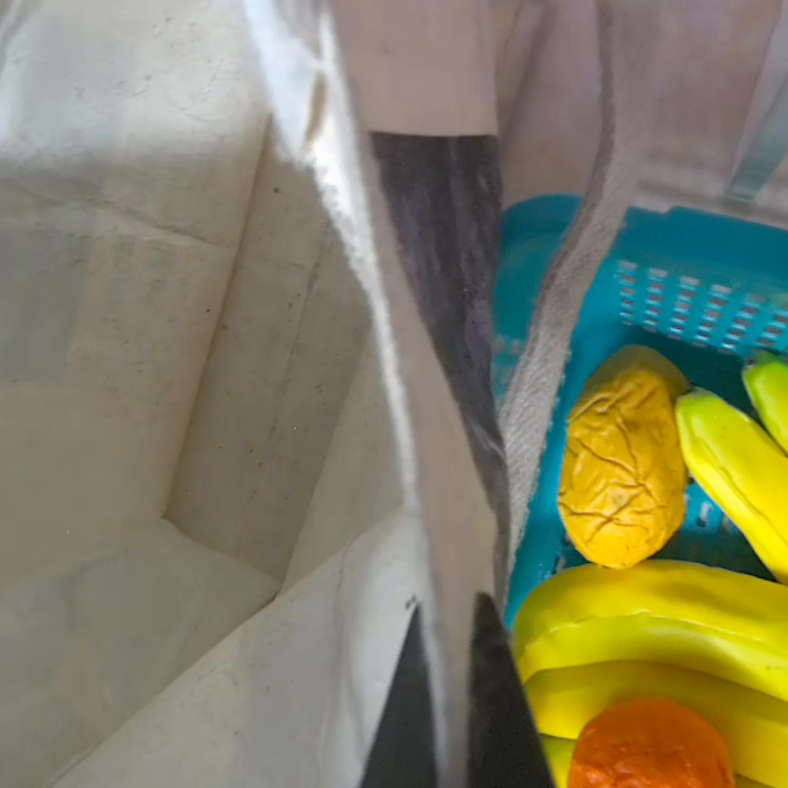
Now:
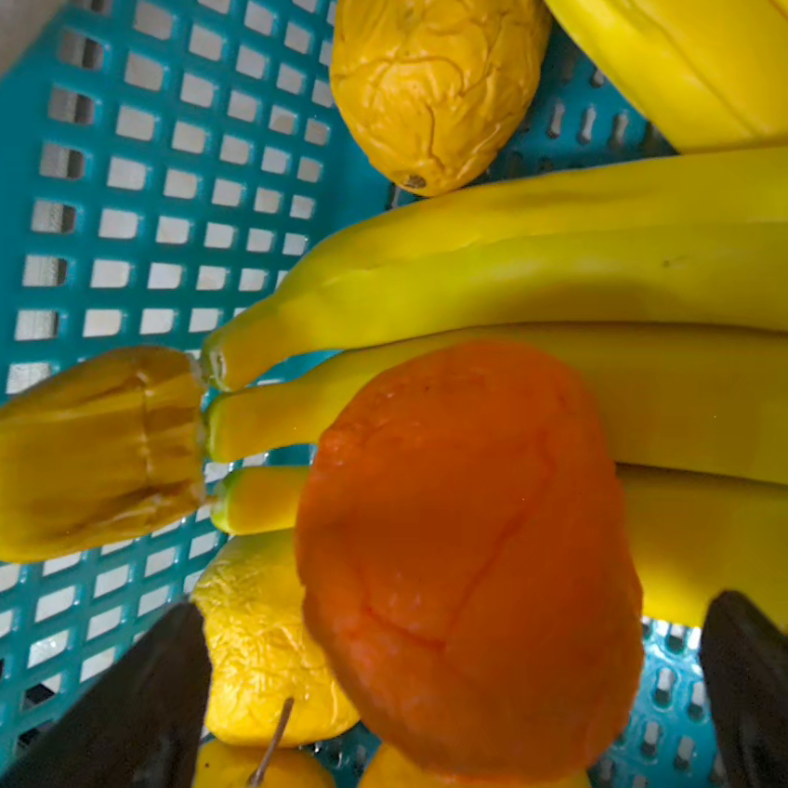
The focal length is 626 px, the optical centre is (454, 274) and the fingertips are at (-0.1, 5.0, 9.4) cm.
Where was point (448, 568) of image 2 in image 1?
out of view
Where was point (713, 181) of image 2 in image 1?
out of view
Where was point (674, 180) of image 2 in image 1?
[772, 611]
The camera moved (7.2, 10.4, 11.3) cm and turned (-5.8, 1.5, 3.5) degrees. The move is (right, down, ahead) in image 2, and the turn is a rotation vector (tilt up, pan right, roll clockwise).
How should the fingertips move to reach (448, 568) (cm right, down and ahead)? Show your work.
Match in image 1: out of view, so can't triangulate
Estimated depth ≈ 9.3 cm
Right of the camera ≈ -0.1 cm
Down from the camera ≈ 4.1 cm
Offset = (right, down, depth) - fingertips = (-0.1, 4.1, 9.3) - (-0.1, 5.0, 9.4) = (0.0, -0.9, -0.1) cm
Between the fingers? yes
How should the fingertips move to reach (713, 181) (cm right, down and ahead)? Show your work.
Match in image 1: out of view, so can't triangulate
Estimated depth ≈ 12.4 cm
Right of the camera = (x - centre x) * depth / focal length = (713 - 454) * 12.4 / 626 = 5.1 cm
Down from the camera = (y - centre y) * depth / focal length = (181 - 274) * 12.4 / 626 = -1.8 cm
Offset = (right, down, depth) - fingertips = (5.1, -1.8, 12.4) - (-0.1, 5.0, 9.4) = (5.2, -6.8, 3.0) cm
Between the fingers? no
